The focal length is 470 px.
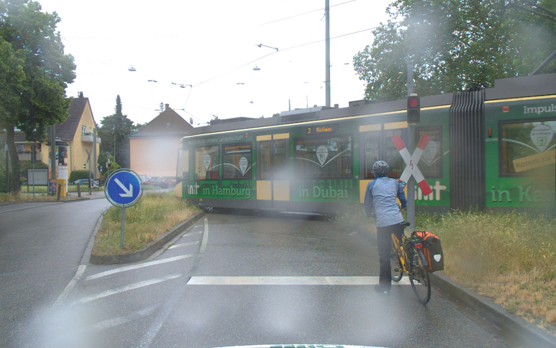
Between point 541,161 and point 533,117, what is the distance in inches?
38.5

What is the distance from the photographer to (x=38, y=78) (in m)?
27.7

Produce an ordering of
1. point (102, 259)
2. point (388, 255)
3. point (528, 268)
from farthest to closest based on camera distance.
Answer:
point (102, 259), point (528, 268), point (388, 255)

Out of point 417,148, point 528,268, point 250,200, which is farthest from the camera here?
point 250,200

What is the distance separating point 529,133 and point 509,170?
904mm

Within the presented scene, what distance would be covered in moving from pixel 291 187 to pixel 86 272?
7.93 metres

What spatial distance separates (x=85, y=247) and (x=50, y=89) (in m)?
22.2

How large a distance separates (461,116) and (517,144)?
1419mm

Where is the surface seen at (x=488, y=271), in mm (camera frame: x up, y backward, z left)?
(-1301, -6410, -2826)

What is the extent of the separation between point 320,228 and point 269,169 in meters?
3.92

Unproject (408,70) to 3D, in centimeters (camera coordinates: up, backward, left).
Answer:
(674, -3281, -881)

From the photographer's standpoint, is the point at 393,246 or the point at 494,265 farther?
the point at 494,265

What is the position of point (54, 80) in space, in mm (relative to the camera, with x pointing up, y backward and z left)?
(5362, -28968, 14153)

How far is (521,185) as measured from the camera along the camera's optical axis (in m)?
10.7

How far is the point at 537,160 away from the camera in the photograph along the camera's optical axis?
10.5 m

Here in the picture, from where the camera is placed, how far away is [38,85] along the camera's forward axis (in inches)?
1089

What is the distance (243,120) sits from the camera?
17.8 metres

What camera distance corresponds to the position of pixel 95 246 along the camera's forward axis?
904cm

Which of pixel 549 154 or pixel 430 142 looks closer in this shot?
pixel 549 154

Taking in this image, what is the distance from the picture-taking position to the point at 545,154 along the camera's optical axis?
10453 millimetres

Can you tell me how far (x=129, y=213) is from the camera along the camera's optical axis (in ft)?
43.7

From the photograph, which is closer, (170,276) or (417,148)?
(170,276)

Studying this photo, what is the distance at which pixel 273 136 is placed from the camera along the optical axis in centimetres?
1564
